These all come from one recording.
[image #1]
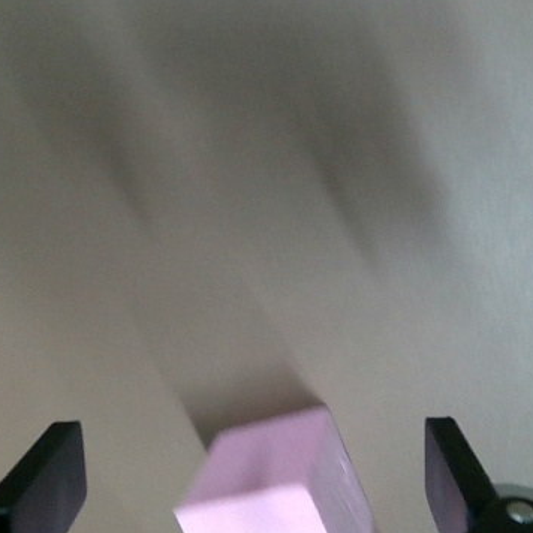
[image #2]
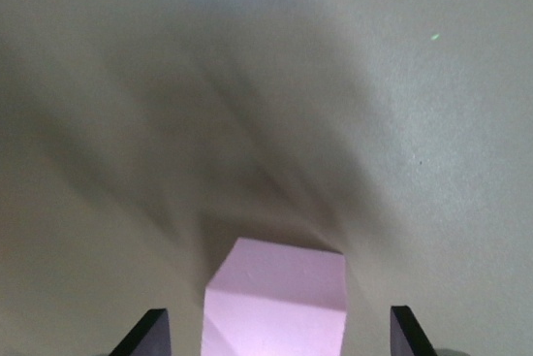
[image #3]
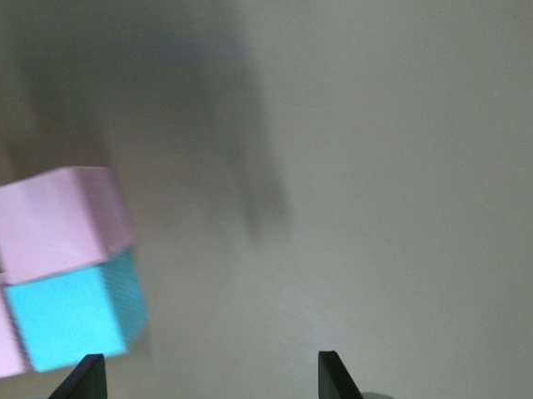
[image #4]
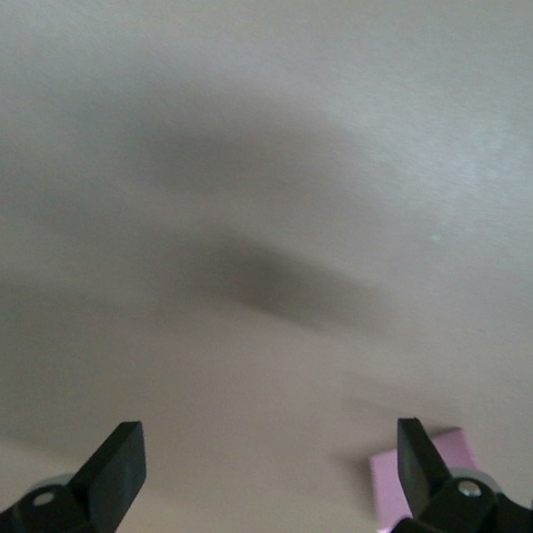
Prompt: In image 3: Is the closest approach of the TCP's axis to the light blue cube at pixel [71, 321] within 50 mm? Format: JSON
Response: {"result": false}

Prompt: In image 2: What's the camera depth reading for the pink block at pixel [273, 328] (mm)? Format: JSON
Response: {"result_mm": 160}

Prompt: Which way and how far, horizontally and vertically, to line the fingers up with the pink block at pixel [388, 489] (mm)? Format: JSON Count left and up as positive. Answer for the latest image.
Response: {"left_mm": -65, "up_mm": -84}

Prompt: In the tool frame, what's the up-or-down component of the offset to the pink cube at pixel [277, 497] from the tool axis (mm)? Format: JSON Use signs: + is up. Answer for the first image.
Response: {"up_mm": -59}

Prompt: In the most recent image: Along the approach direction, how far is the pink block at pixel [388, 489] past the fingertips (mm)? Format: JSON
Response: {"result_mm": 84}

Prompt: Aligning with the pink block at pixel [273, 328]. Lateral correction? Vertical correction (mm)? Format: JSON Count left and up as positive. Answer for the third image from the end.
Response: {"left_mm": 3, "up_mm": -5}

